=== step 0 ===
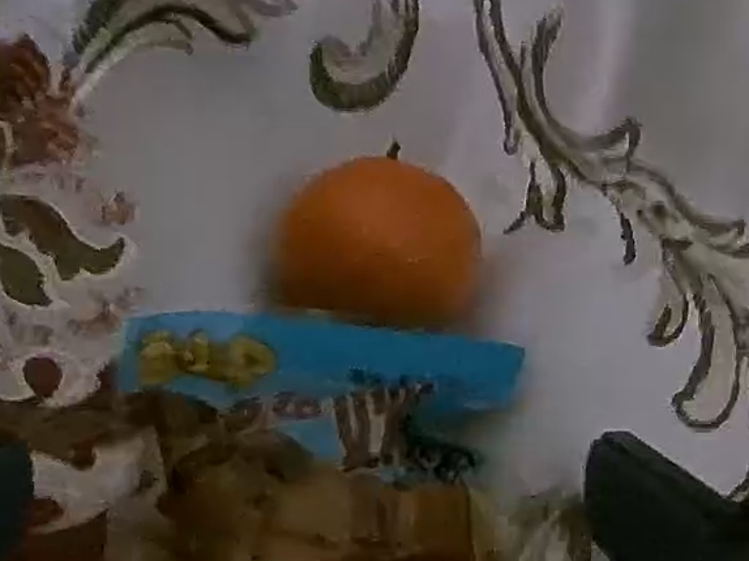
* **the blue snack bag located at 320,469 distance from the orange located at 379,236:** 0.043 m
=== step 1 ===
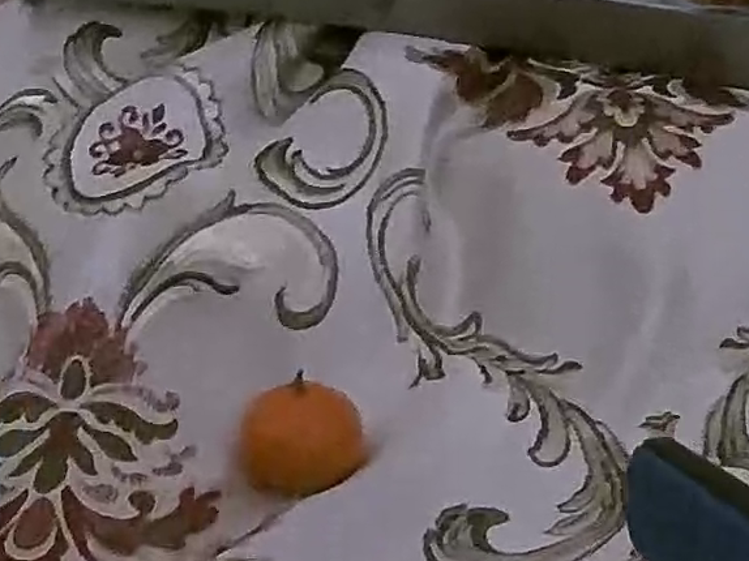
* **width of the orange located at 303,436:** 0.039 m
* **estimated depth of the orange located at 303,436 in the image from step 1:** 0.278 m
